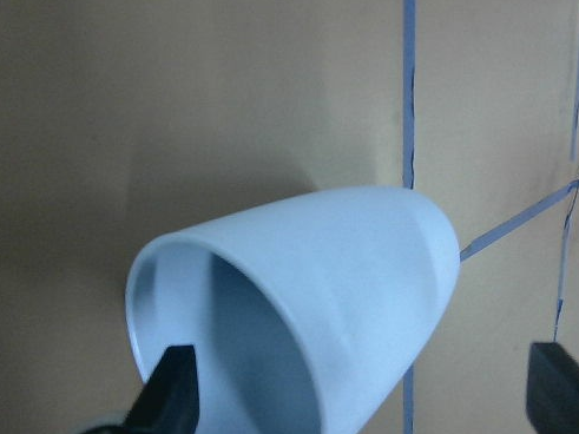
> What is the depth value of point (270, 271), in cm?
around 13.2 cm
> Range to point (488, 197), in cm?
around 34.6 cm
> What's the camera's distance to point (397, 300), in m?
around 0.159 m
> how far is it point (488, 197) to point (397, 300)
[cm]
around 21.3 cm
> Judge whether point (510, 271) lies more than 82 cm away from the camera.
no
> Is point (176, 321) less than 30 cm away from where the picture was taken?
yes
